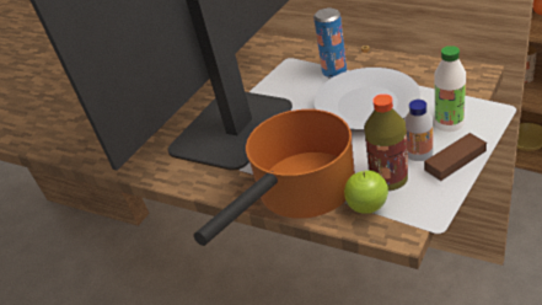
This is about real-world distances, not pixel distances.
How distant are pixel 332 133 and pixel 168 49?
295 mm

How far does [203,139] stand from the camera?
1174 mm

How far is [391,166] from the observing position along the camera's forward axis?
3.123 feet

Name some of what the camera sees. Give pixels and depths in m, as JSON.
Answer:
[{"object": "pot", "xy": [293, 153], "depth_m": 1.094}, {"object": "plate", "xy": [360, 91], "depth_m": 1.216}, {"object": "bottle", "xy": [386, 143], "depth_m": 0.923}]

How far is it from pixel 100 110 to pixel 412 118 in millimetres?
475

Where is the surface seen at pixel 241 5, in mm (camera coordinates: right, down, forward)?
(-50, -266, 1151)

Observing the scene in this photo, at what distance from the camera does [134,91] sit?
949mm

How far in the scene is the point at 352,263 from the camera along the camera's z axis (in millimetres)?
1978

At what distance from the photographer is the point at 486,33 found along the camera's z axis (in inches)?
55.11

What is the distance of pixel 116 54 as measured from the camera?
90.6 centimetres

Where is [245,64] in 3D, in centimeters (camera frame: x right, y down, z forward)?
(-5.3, -19.3, 138.5)

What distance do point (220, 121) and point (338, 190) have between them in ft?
1.131

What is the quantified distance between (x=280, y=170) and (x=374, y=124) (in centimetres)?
21.7

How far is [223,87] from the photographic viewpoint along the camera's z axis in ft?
3.607

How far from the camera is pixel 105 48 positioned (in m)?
0.887
